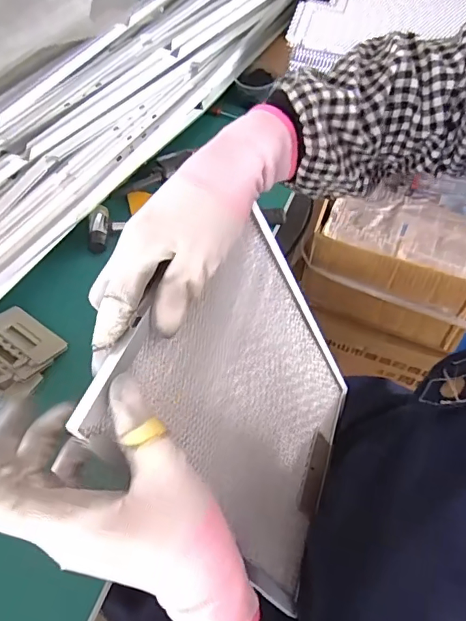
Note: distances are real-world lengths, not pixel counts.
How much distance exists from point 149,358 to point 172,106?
447 millimetres

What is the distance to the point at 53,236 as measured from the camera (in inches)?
21.42

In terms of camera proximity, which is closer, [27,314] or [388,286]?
[27,314]

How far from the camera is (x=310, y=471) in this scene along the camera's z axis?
51.1 centimetres

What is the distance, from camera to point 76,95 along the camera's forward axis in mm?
585

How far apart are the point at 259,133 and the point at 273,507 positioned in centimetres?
33.9

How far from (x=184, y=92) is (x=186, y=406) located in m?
0.50

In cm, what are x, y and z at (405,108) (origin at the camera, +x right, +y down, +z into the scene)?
(12.0, -14.1, 33.3)

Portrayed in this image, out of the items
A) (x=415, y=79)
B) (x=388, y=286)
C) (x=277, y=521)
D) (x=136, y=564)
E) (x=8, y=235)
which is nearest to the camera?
(x=136, y=564)

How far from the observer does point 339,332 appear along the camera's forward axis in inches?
34.38

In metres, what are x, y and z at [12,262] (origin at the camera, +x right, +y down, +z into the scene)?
(-0.253, -0.055, 0.527)

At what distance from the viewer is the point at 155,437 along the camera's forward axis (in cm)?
24.5

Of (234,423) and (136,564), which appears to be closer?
(136,564)

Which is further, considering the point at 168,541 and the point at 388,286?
the point at 388,286

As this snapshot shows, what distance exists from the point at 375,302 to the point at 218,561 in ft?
1.92

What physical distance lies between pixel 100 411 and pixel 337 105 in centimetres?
23.3

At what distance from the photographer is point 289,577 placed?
1.479 ft

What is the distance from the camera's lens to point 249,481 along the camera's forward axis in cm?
41.8

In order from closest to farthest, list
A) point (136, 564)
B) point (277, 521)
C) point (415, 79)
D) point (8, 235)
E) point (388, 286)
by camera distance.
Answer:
point (136, 564)
point (415, 79)
point (277, 521)
point (8, 235)
point (388, 286)

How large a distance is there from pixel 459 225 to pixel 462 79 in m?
0.55

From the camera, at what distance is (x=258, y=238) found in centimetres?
43.4

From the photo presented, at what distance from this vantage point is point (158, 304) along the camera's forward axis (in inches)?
11.28

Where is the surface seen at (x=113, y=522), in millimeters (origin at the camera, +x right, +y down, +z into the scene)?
(-58, 103, 227)
